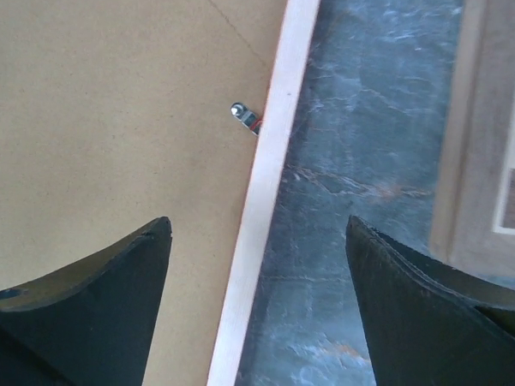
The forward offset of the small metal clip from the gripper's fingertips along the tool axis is 80 mm.
